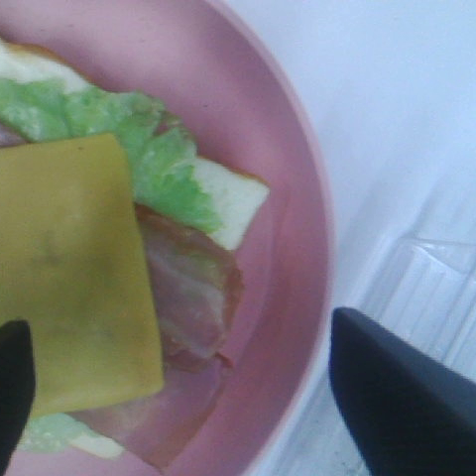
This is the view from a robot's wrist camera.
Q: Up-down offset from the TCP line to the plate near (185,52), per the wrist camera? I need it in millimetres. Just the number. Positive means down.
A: -65
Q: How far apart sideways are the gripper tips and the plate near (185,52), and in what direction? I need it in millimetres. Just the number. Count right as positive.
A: 5
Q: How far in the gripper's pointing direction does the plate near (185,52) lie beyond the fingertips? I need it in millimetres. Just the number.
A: 77
